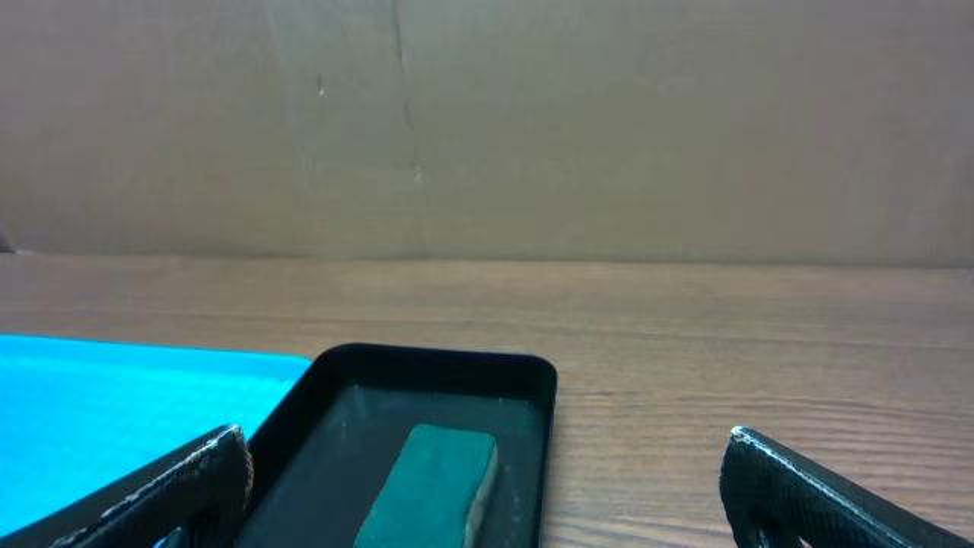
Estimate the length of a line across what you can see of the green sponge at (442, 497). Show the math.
Real size ≈ 5.9 cm
Edge pixels: (386, 479), (483, 511)
Size in pixels = √((483 − 386)² + (511 − 479)²) = 102 px
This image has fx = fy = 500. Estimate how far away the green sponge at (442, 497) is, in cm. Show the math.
Distance = focal length × real size ÷ size in pixels = 500 × 5.9 ÷ 102 = 28.9 cm
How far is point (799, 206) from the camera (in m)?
0.554
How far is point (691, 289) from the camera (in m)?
0.541
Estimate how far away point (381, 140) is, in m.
0.595
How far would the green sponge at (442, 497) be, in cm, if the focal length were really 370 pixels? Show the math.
Distance = focal length × real size ÷ size in pixels = 370 × 5.9 ÷ 102 = 21.4 cm
